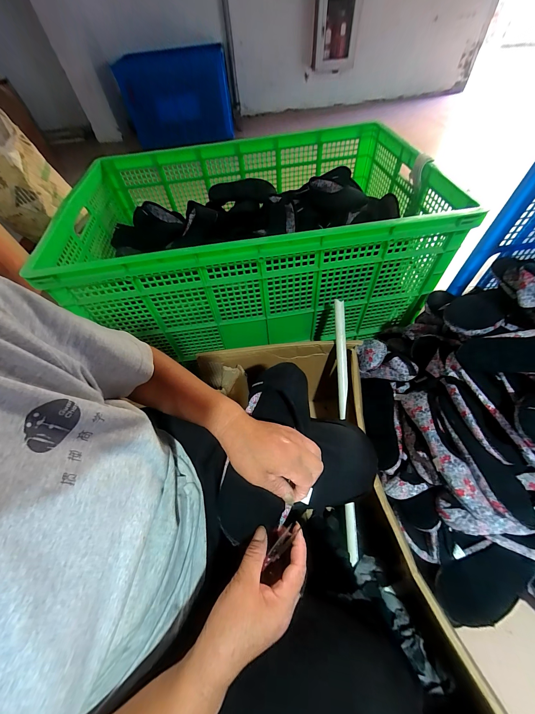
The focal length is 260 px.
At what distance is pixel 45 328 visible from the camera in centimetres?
23.4

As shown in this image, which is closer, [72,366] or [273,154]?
[72,366]

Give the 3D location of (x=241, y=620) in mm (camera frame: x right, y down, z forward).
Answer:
(-25, 251, 245)

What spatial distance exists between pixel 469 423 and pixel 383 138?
95.1 centimetres

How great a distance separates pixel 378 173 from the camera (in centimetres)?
97.9

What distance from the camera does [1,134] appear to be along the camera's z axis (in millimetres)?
1040

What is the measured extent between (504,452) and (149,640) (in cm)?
63.4

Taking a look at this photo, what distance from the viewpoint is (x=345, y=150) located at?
3.104 feet

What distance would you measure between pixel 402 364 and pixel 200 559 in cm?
58.7

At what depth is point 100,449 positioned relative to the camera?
0.818ft

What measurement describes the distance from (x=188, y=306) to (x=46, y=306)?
0.445 metres

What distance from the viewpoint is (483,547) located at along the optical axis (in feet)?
1.749

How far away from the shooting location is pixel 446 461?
0.466 m

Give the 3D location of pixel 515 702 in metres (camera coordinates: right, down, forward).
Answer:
(0.497, 0.691, 0.515)

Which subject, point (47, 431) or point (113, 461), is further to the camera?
point (113, 461)

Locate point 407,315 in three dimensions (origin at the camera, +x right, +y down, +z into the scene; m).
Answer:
(0.453, -0.135, 0.832)

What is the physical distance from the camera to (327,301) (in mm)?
728

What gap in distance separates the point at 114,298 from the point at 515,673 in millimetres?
1201

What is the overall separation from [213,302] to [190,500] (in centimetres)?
46.0

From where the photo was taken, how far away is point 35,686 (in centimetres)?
17.9

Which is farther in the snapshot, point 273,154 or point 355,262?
point 273,154

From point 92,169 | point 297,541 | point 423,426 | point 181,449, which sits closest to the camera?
point 297,541

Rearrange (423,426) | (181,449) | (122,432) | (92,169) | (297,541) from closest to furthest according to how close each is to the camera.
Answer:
(122,432)
(297,541)
(181,449)
(423,426)
(92,169)
